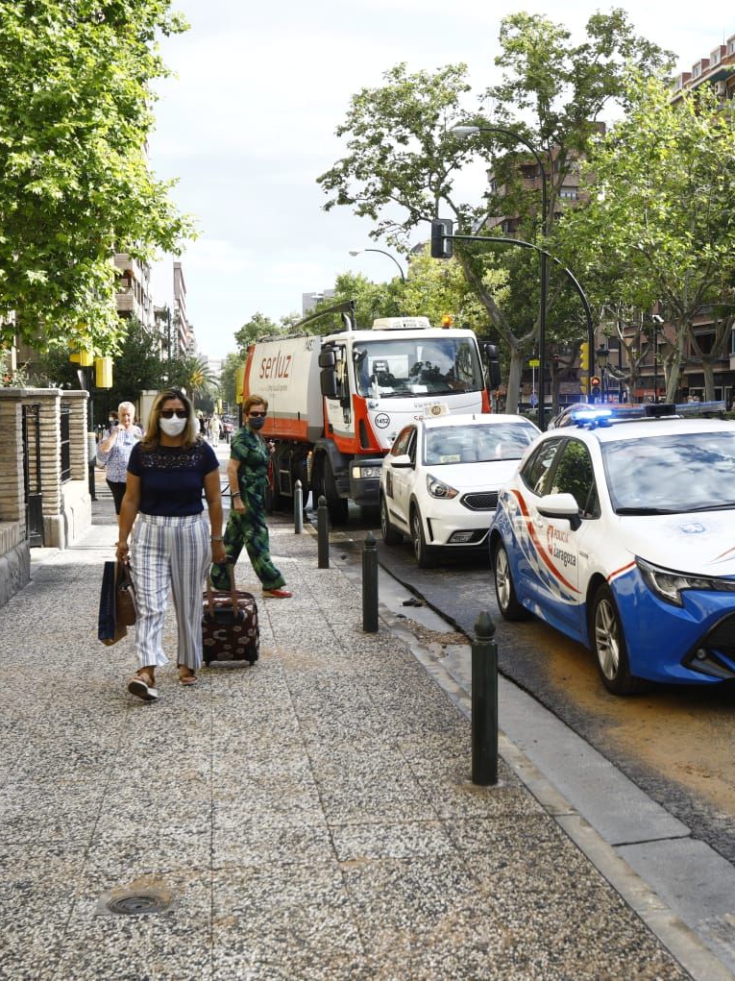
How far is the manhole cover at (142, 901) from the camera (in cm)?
418.8
